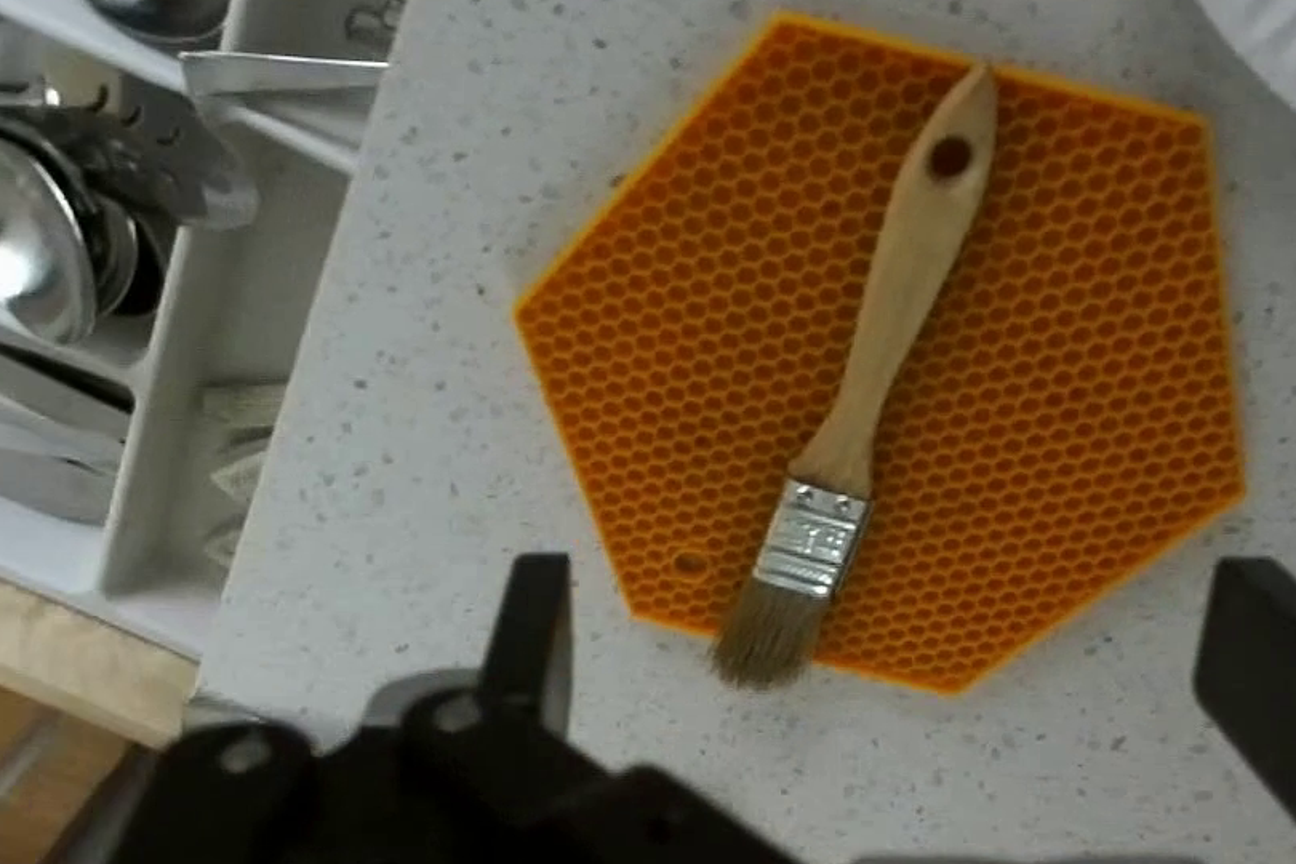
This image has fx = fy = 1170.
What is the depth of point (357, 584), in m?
0.349
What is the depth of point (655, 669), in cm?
35.3
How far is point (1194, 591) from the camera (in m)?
0.319
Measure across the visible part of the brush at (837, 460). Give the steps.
Real size ≈ 17.0 cm
Edges: (750, 687), (989, 71)
Size in the image = √((989 − 750)² + (687 − 71)²) = 661 px
